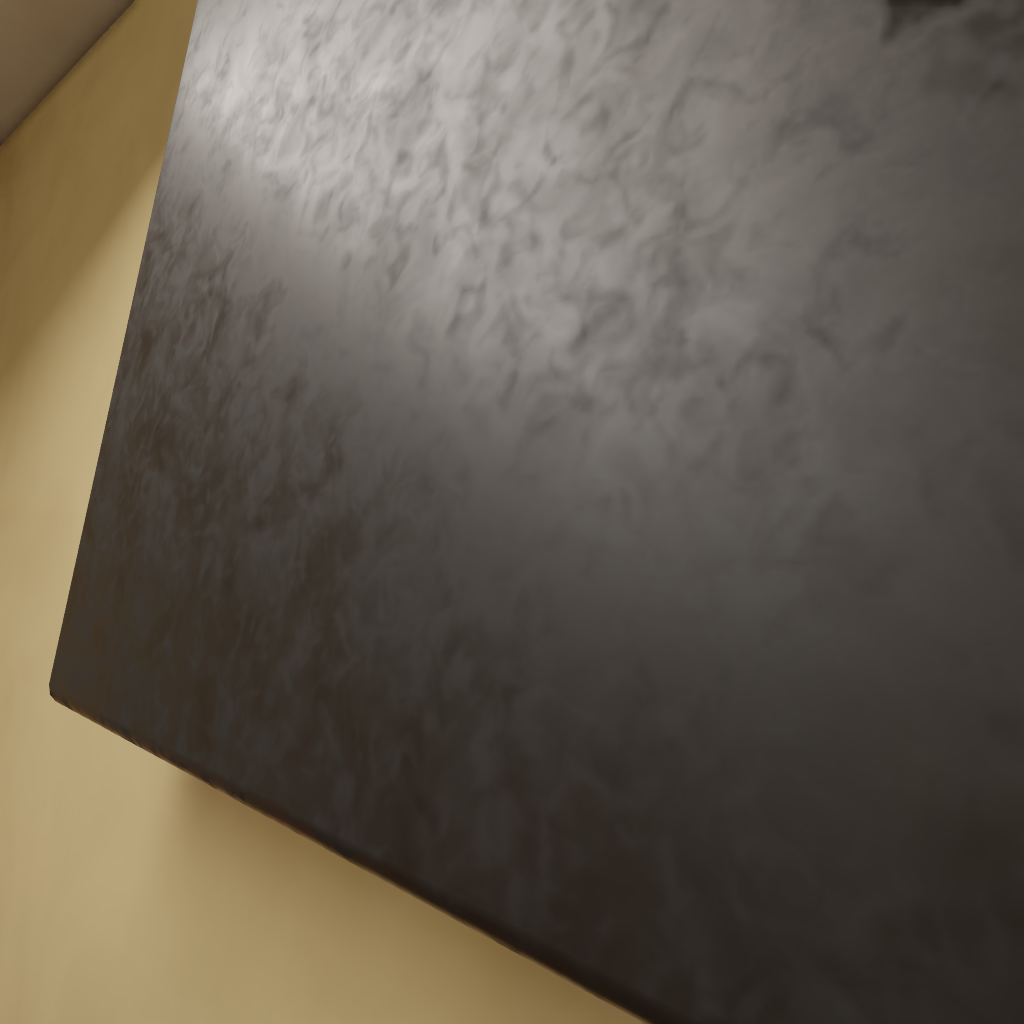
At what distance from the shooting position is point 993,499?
274mm

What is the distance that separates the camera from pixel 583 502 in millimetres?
398

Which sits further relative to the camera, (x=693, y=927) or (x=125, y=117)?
(x=125, y=117)

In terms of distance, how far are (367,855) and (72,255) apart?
170.5 centimetres

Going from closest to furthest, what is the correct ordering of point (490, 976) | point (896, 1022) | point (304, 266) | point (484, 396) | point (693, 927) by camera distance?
point (896, 1022) < point (693, 927) < point (484, 396) < point (490, 976) < point (304, 266)

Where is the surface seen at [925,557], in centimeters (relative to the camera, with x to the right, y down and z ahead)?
(15.8, 1.7, 28.6)

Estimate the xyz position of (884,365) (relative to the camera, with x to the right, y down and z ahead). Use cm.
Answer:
(15.4, -6.1, 30.9)

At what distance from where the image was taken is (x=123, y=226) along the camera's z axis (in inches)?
58.36

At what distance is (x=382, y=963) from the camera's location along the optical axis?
64.7cm

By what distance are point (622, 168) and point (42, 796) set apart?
1.30 m

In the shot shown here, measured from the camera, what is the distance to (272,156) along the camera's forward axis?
72.9 centimetres

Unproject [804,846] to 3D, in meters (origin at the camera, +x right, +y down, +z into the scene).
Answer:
(0.115, 0.131, 0.294)

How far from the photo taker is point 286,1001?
0.72 meters

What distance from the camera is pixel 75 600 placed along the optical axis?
2.767ft

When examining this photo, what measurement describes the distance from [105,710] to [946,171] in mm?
795

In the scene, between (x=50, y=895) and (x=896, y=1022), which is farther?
(x=50, y=895)

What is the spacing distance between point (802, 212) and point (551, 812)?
0.31 m

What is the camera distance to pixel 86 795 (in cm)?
109.7

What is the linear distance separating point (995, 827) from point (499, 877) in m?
0.23

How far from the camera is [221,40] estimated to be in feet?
2.88

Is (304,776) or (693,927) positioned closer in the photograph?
(693,927)

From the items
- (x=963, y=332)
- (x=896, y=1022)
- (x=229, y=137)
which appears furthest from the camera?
(x=229, y=137)

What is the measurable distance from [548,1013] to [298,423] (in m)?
0.48
